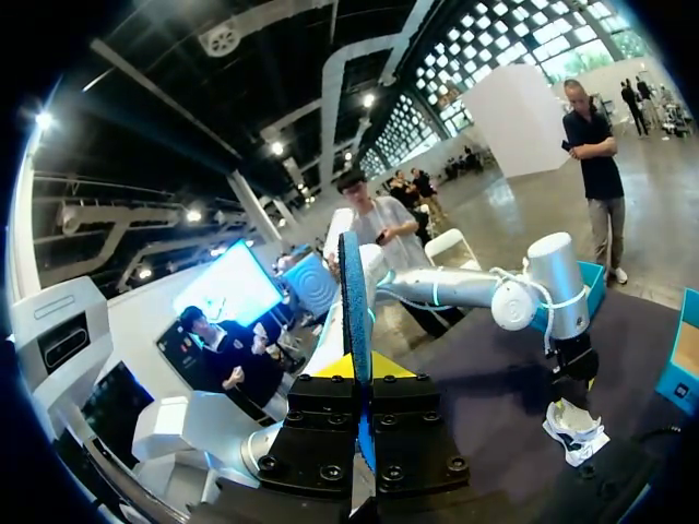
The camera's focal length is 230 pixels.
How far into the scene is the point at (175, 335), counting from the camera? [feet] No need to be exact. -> 6 feet
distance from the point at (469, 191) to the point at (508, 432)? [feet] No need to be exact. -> 22 feet
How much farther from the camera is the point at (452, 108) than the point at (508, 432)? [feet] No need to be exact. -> 16 feet
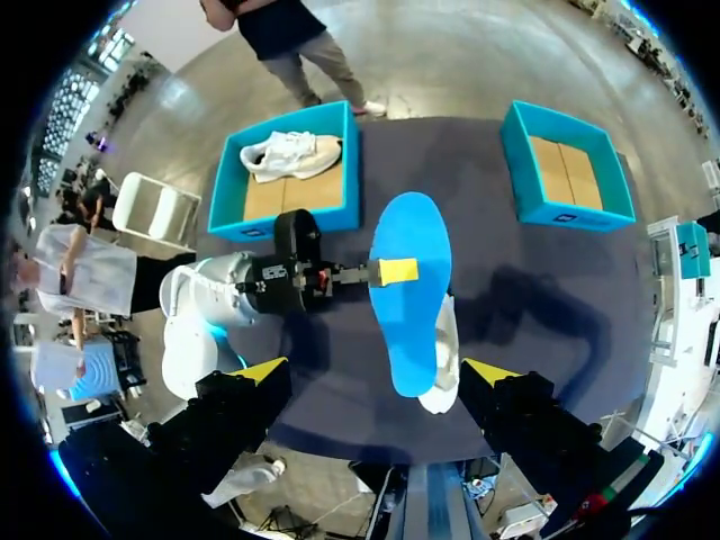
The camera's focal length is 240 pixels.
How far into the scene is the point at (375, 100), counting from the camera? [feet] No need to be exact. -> 5 feet
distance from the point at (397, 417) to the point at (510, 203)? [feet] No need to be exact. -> 2 feet
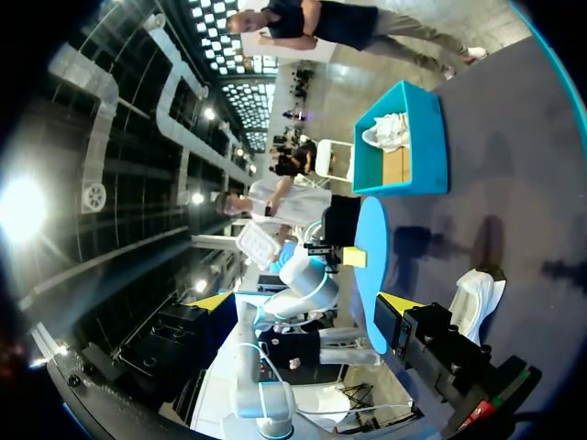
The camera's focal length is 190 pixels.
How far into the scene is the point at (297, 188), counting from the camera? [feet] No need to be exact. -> 6 feet
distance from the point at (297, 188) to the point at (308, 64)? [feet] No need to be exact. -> 21 feet
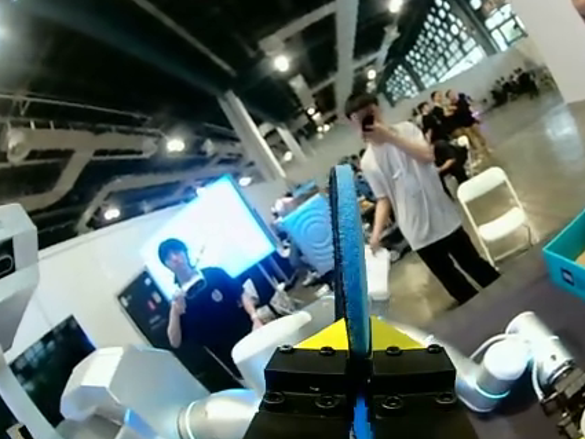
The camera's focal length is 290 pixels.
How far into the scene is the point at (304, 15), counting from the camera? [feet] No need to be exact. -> 15 feet
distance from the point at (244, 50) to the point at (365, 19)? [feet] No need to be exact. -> 9 feet
